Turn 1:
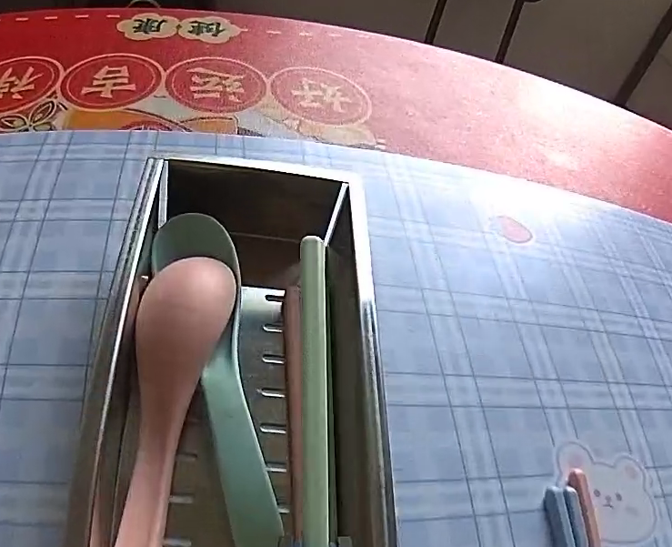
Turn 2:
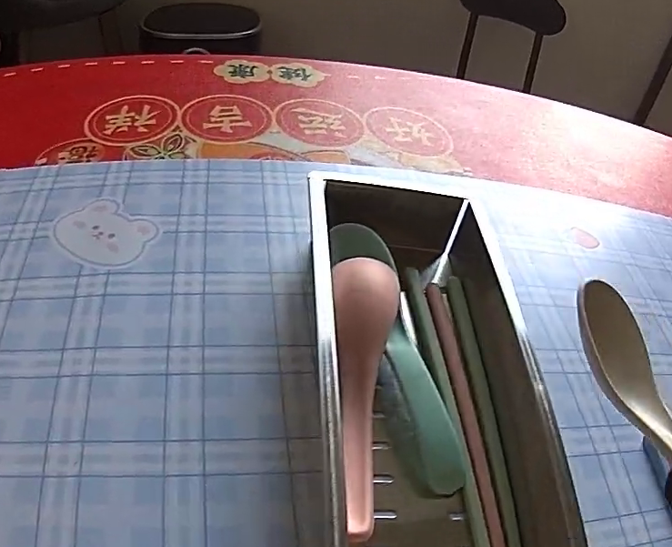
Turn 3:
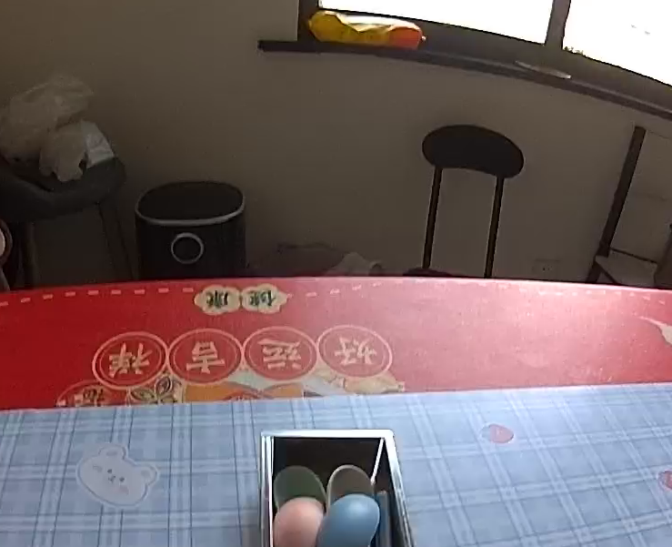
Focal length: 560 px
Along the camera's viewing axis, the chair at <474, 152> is 1298 mm out.
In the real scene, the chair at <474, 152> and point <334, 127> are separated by 331 mm, point to point.
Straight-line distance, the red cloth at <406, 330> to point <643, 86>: 1426 mm.
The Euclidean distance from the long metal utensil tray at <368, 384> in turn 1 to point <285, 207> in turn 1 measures 107 mm.
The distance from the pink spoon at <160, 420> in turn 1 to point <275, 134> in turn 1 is 211 mm.
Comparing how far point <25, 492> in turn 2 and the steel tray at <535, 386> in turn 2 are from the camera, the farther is the steel tray at <535, 386> in turn 2.
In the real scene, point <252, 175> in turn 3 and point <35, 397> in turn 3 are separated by 928 mm, point to point.
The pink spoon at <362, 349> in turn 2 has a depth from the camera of 243 mm.
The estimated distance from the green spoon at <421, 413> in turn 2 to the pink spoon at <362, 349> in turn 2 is 38 mm.
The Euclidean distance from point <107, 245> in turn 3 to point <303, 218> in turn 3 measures 476 mm.
